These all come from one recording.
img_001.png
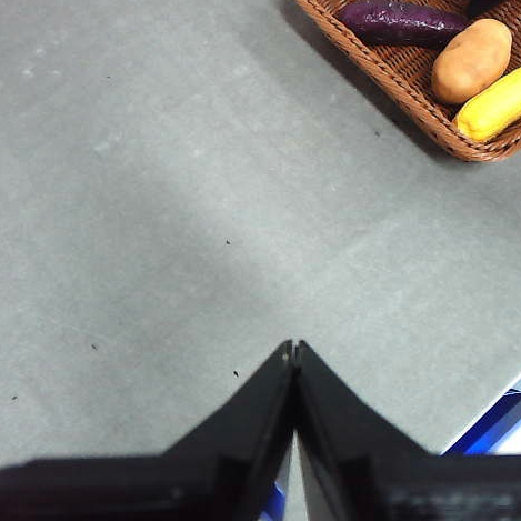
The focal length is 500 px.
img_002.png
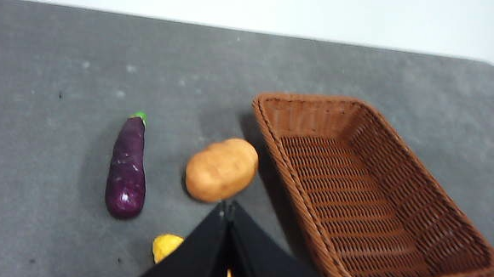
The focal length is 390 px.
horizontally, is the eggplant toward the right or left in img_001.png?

right

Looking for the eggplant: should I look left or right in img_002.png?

left

